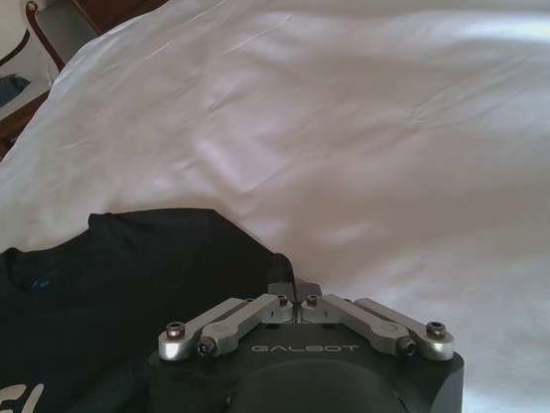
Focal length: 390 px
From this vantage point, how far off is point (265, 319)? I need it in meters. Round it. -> Around 0.15 meters
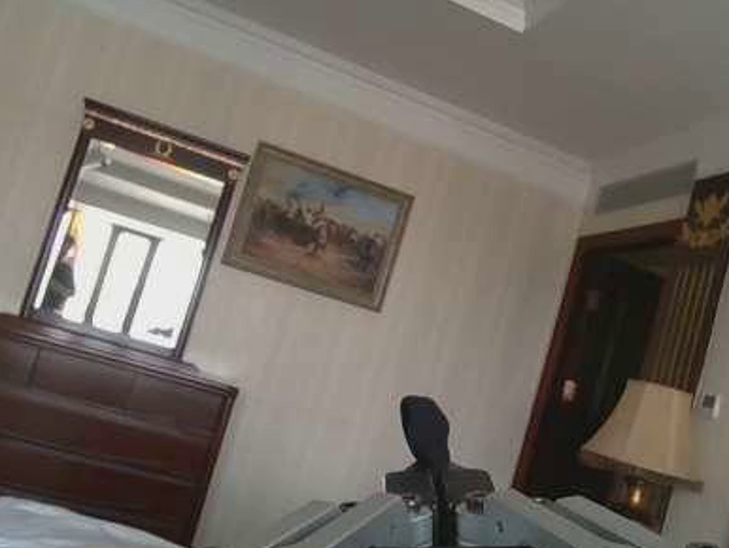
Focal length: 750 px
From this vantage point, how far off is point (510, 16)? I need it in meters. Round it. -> Around 2.76 meters
